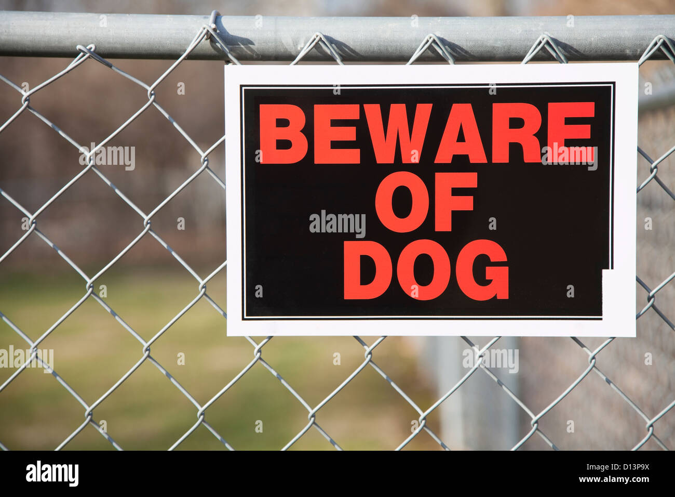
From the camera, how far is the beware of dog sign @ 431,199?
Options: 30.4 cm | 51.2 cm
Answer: 51.2 cm
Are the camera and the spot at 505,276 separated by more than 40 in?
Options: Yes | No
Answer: No
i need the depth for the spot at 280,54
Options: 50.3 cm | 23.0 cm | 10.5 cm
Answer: 50.3 cm
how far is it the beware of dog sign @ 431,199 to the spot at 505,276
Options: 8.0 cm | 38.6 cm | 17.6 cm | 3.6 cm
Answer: 8.0 cm
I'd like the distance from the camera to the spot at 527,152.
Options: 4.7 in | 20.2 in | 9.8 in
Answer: 20.2 in
